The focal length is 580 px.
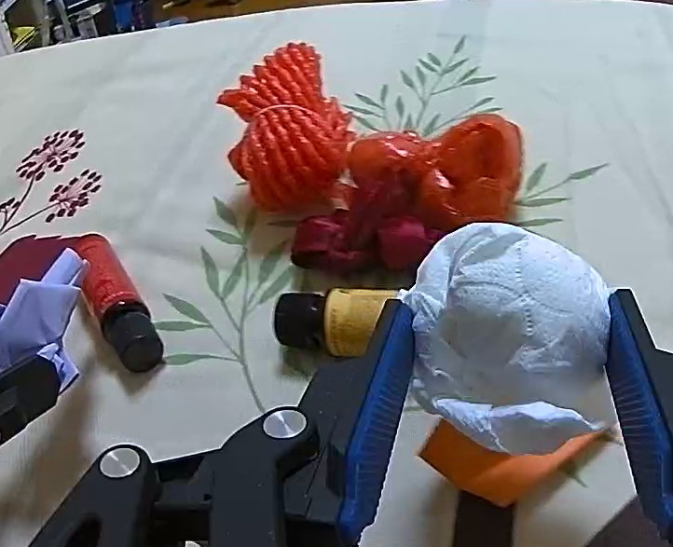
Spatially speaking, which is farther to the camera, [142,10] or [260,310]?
[142,10]

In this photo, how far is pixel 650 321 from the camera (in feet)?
0.604

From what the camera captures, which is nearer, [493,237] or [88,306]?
[493,237]

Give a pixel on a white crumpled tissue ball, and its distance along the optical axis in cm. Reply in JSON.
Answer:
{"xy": [514, 330], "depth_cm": 10.4}

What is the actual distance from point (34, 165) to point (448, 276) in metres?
0.337

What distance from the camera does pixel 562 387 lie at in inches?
4.09

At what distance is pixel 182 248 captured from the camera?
0.862ft

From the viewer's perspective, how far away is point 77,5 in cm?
161.6

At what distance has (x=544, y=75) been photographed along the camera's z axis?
0.293 m

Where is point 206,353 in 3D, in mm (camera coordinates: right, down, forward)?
(-52, 32, 221)

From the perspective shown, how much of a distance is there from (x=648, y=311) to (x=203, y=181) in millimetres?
219

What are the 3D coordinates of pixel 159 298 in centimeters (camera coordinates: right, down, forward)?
(-7.9, 1.3, 24.5)

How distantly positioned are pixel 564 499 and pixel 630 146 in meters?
0.175

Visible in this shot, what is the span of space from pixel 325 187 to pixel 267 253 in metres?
0.038

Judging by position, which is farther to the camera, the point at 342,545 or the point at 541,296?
the point at 541,296

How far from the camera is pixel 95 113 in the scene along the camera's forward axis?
0.378m

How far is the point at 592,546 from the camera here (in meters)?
0.144

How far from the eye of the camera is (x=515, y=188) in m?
0.218
